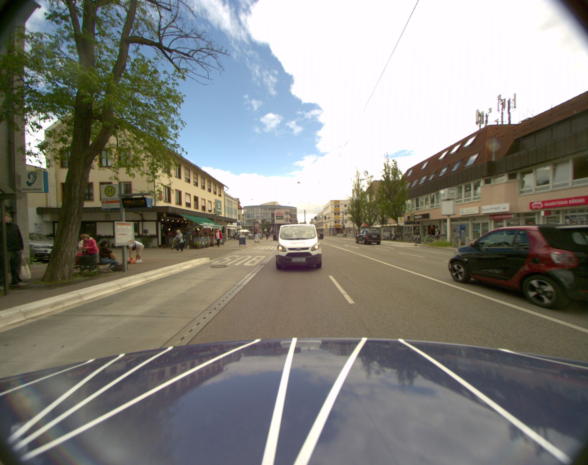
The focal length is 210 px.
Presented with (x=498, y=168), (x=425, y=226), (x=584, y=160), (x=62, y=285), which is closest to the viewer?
(x=62, y=285)

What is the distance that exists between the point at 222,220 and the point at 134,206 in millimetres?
27607

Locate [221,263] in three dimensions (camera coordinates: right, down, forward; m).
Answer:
(-3.99, 1.56, 11.23)

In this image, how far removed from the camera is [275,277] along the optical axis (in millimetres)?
7903

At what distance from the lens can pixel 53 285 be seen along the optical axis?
614 cm

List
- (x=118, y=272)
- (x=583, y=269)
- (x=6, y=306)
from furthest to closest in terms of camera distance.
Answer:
(x=118, y=272) → (x=6, y=306) → (x=583, y=269)

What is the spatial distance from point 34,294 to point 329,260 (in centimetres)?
1096

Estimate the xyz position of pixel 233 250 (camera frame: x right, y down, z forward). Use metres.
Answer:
(-5.54, 1.39, 18.70)

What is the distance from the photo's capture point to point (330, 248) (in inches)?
743

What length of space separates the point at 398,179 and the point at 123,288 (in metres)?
32.5

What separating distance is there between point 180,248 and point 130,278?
30.6 ft

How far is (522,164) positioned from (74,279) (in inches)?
1228

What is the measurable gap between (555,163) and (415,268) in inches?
786

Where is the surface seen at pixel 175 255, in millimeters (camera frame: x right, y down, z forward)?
(-8410, 1479, 14490)

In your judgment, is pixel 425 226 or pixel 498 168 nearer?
pixel 498 168

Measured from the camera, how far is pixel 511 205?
790 inches

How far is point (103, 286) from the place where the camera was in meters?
6.07

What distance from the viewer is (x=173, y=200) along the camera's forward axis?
2185 cm

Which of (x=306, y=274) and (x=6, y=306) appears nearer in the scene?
(x=6, y=306)

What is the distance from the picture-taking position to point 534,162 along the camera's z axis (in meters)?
17.6

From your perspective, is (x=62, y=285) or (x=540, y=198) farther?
(x=540, y=198)

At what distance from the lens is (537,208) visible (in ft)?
59.2

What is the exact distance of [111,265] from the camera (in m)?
7.93
